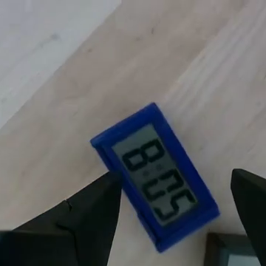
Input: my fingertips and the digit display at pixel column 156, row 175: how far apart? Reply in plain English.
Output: The straight-line distance between the gripper tips and the digit display at pixel column 156, row 175 is 9mm.
